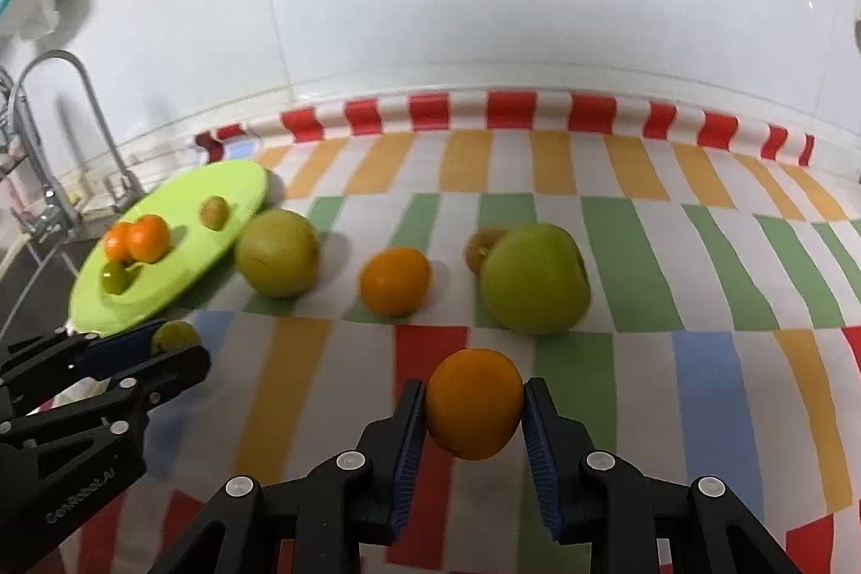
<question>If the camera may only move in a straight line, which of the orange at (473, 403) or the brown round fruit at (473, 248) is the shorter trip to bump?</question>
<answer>the orange</answer>
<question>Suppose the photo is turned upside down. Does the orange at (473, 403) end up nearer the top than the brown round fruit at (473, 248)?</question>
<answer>yes</answer>
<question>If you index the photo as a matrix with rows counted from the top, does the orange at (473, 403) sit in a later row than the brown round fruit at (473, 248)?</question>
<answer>yes</answer>
